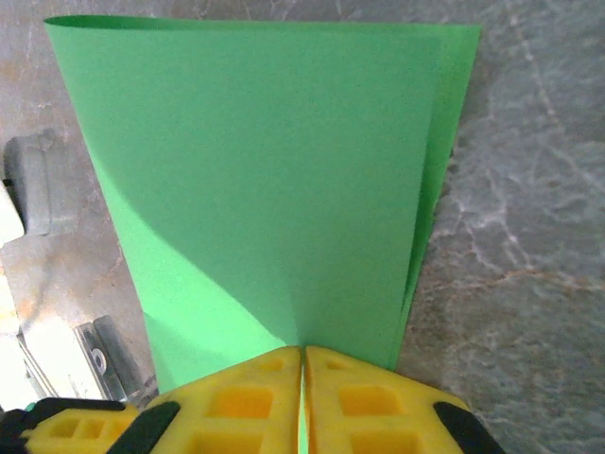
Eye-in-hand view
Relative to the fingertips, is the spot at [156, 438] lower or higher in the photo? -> lower
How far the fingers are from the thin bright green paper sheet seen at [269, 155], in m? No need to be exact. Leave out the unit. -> 0.05
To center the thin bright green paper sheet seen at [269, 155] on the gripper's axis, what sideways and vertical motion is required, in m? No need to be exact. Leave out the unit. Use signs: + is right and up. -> (-0.01, 0.05)
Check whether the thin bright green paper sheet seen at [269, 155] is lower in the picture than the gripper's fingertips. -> no
